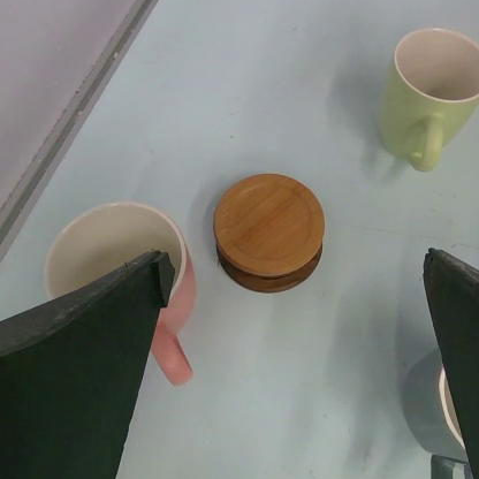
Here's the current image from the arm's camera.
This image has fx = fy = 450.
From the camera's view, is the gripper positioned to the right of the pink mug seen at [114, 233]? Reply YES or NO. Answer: YES
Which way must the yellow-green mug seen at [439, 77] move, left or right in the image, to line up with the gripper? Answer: left
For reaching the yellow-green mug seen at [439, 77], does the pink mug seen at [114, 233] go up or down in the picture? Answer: up
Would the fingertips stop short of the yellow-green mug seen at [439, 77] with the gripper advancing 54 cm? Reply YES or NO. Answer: NO
